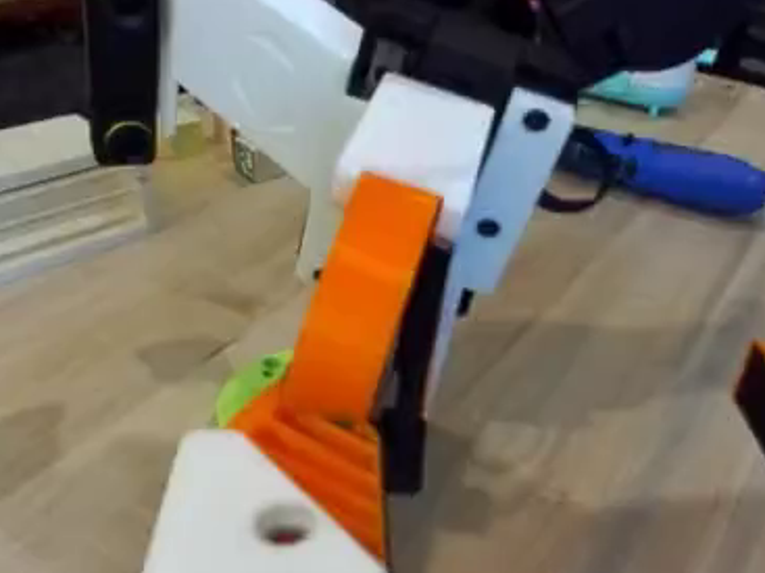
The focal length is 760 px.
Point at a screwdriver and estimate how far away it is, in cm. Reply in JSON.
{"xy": [707, 182], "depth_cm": 59.7}
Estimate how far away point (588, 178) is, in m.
0.654
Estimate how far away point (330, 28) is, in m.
0.238
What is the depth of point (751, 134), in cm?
76.2
